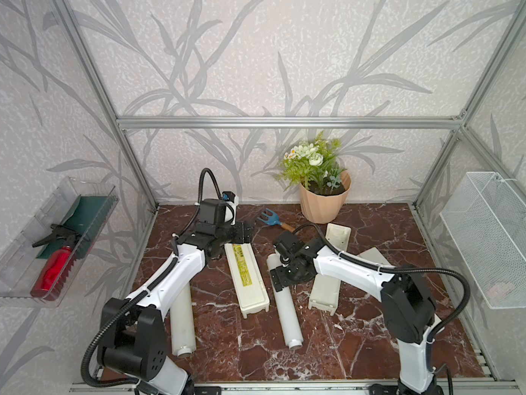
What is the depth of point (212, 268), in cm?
102.2
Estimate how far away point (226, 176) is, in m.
1.164
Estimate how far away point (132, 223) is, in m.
1.117
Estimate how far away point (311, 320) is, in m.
0.898
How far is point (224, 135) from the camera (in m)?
1.023
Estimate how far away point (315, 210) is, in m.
1.074
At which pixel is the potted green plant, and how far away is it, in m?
(314, 166), 0.933 m
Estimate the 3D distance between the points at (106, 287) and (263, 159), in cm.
72.7
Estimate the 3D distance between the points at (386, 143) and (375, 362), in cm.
76.7
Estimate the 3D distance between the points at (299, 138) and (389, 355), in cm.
78.6
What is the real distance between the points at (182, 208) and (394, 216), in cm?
91.7
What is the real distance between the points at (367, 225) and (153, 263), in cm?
85.5
